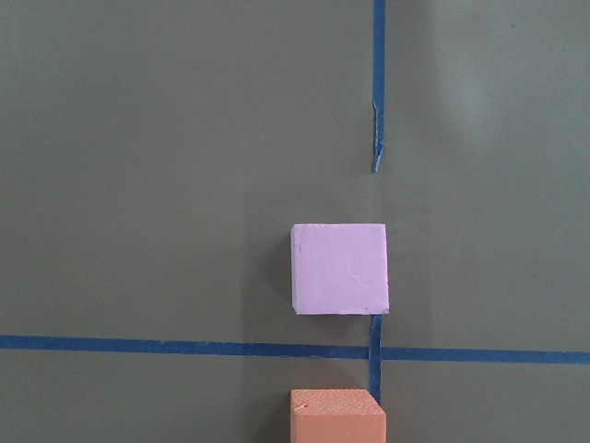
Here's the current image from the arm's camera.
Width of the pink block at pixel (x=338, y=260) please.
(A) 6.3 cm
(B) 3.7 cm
(A)
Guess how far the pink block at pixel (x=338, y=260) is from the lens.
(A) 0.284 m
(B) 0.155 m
(A)
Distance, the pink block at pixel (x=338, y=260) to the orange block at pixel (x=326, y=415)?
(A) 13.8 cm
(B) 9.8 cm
(B)
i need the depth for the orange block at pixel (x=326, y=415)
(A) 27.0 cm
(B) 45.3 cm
(A)
